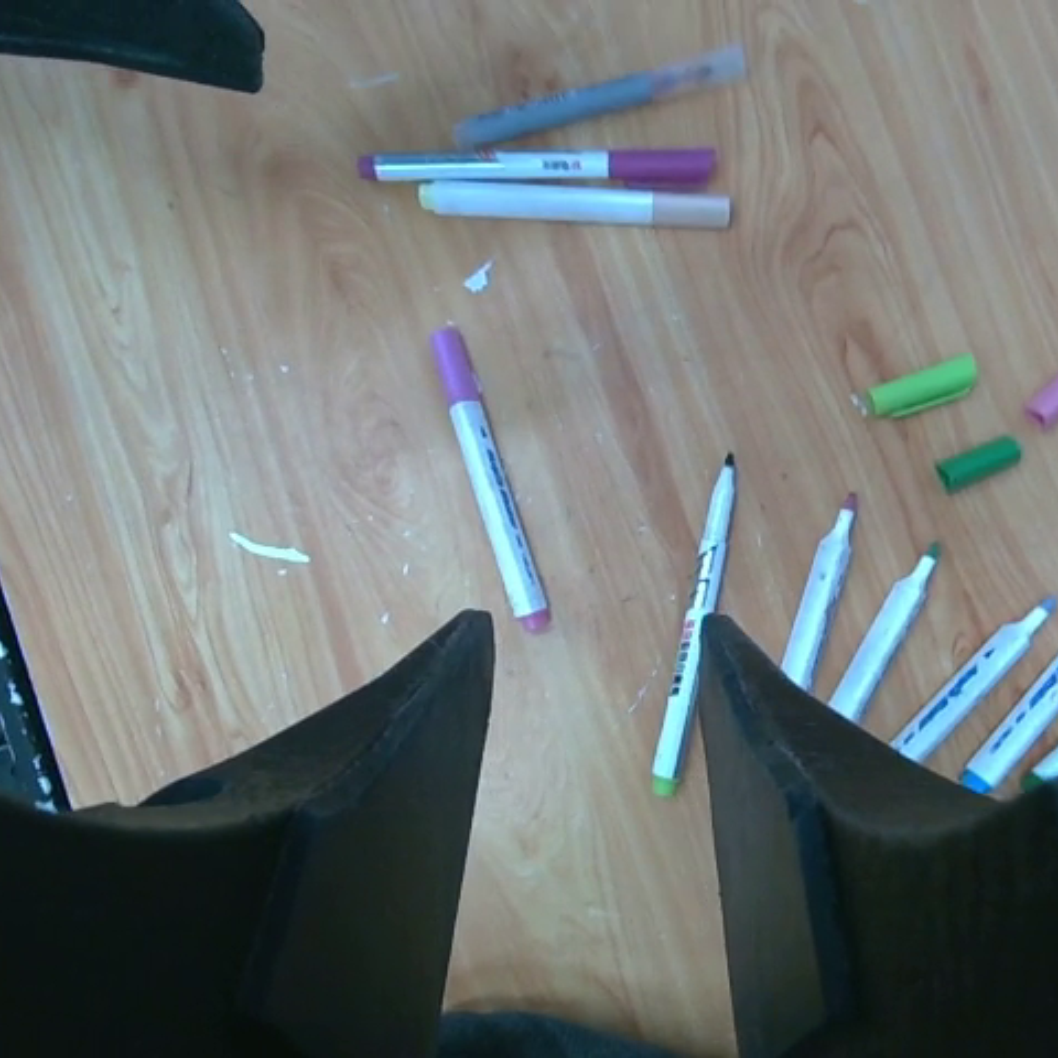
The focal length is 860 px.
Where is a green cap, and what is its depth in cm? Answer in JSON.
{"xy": [942, 384], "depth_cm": 32.9}
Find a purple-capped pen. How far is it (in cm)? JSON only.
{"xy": [684, 166], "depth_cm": 33.4}
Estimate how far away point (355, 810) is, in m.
0.079
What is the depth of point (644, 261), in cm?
34.4
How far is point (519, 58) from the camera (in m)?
0.348
